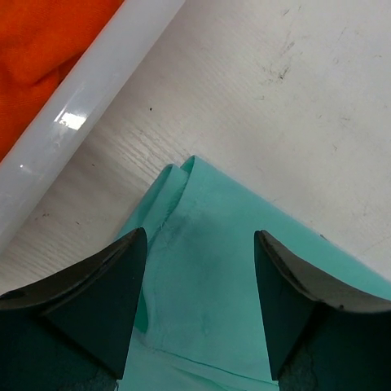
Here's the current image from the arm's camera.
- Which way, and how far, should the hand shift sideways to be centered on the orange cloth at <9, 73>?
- Left 2.5in
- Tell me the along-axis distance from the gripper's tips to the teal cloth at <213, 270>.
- 0.7in
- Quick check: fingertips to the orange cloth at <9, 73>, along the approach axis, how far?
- 0.7in
